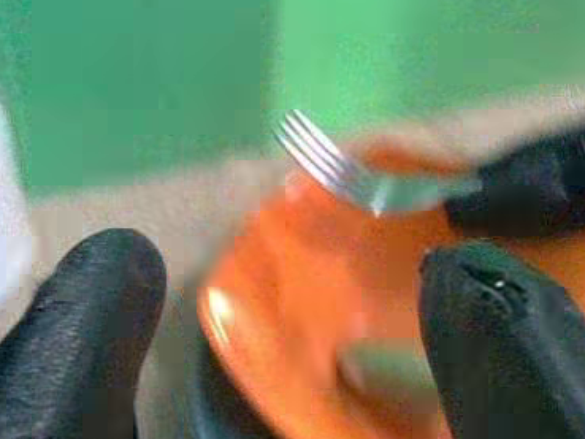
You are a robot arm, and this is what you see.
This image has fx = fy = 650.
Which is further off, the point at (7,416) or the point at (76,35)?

point at (76,35)

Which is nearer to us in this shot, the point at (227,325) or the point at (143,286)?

point at (143,286)

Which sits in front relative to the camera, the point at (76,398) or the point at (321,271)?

point at (76,398)

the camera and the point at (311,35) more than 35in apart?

no

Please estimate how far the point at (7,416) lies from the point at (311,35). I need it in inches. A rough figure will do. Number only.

14

